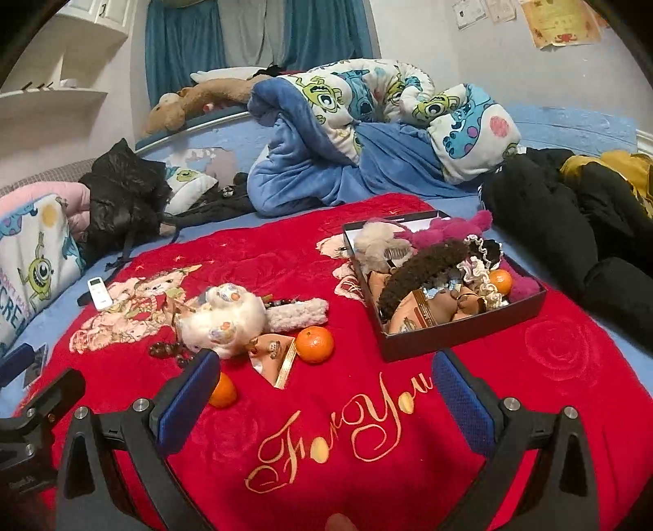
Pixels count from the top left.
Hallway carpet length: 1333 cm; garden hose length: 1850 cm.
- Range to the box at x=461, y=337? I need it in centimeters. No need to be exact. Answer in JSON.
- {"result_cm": 22}
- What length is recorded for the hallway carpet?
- 1333 cm
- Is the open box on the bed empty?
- No, the box contains several items.
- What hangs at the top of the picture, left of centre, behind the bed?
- Blue-green curtains
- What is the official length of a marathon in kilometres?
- 42.195 kilometres
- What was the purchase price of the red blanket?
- The photo cannot show that
